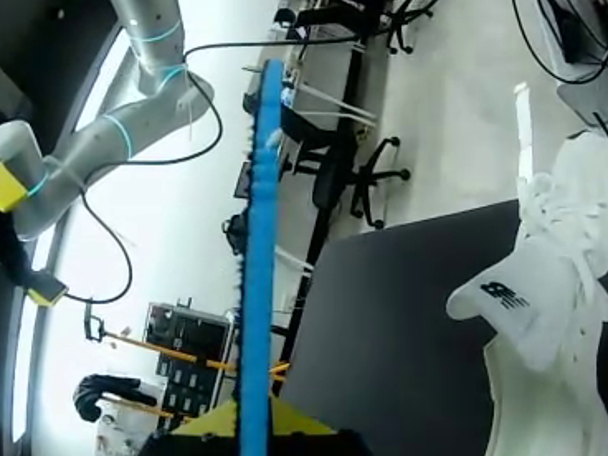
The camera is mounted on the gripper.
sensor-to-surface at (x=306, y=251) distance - 338 cm
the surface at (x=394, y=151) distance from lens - 246 cm
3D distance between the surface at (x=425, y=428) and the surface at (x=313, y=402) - 37 cm
